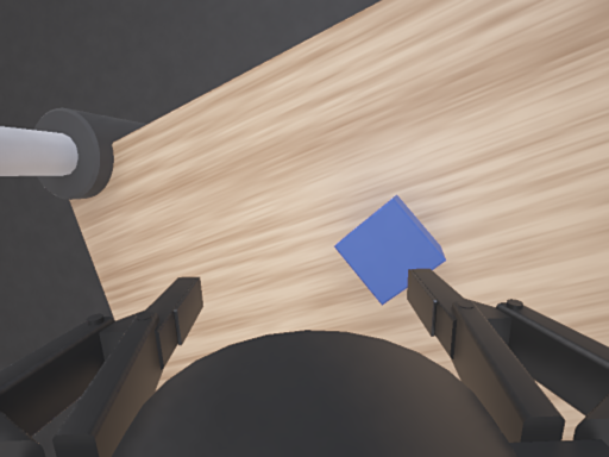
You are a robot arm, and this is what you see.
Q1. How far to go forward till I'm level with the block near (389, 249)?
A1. 3.5 inches.

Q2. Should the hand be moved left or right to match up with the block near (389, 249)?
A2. Right.

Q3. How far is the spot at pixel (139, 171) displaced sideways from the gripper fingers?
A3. 6.3 inches to the left.

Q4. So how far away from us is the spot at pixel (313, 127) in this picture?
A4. 11.7 inches.

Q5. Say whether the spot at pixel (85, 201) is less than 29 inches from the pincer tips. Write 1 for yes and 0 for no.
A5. 1

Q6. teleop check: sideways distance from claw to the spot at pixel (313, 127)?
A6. 0.4 inches to the right.

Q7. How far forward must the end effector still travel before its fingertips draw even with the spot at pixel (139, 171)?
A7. 8.7 inches.

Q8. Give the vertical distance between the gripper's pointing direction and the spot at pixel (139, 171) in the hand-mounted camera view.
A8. 1.0 inches up.

